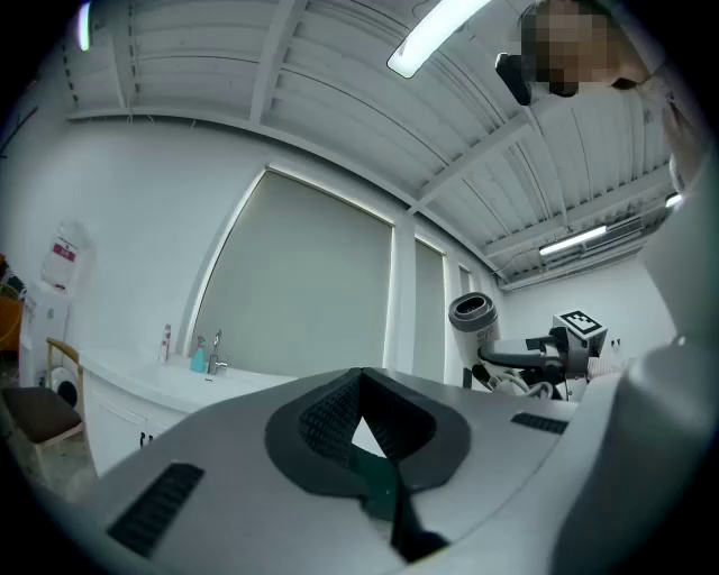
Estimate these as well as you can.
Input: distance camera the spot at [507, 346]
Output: It's about 0.17 meters away.
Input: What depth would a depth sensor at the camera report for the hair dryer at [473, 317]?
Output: I'd say 0.20 meters.
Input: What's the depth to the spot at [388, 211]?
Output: The spot at [388, 211] sits about 1.83 meters away.
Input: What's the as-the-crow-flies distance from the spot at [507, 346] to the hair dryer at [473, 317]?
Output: Roughly 0.06 meters in a straight line.
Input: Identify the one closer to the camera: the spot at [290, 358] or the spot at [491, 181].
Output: The nearer one is the spot at [290, 358].
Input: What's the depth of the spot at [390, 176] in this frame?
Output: Close to 1.66 meters.
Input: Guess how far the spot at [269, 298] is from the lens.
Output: I'd say 1.15 meters.
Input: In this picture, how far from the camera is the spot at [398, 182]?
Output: About 1.70 meters from the camera.
